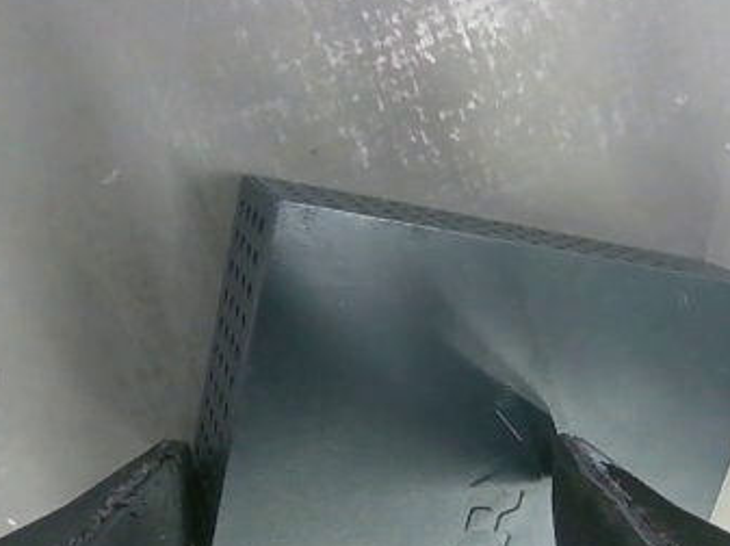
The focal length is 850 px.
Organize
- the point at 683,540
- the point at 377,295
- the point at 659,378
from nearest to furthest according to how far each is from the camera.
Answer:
1. the point at 683,540
2. the point at 377,295
3. the point at 659,378

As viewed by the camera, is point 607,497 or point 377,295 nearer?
point 607,497

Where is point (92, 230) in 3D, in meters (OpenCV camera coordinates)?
(-0.044, -0.007, 0.139)

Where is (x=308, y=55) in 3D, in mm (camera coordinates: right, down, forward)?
(-9, -35, 143)

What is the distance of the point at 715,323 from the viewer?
0.153 metres

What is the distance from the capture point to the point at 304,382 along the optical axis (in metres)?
0.131

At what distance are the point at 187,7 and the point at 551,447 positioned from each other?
95 millimetres

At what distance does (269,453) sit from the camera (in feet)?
0.432

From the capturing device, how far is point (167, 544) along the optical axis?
4.98 inches

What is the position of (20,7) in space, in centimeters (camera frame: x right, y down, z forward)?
(-5.1, -3.9, 12.8)

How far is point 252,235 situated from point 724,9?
102mm

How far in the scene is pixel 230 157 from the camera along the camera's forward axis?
0.143 metres

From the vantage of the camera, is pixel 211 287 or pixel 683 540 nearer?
pixel 683 540

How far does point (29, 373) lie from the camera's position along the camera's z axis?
14.1 centimetres

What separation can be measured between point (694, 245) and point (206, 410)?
106 mm

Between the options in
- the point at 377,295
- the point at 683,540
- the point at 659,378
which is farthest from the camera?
the point at 659,378

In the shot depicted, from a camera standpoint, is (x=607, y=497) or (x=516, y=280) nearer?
(x=607, y=497)

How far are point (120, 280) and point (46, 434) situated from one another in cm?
3.0

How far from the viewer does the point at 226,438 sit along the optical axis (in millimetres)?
133

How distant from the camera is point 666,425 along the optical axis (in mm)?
155

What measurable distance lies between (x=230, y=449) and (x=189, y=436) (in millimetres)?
27

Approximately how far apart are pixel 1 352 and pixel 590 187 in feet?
0.365

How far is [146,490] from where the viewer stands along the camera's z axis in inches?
4.65
